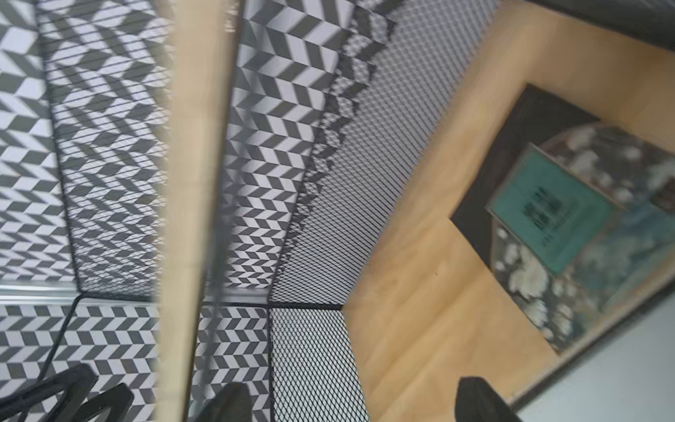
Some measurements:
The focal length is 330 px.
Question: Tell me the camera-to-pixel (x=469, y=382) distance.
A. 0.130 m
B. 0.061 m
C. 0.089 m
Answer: C

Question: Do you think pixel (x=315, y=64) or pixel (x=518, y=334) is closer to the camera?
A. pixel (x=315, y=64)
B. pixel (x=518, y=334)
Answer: B

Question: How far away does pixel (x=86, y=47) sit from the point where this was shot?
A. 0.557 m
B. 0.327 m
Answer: B

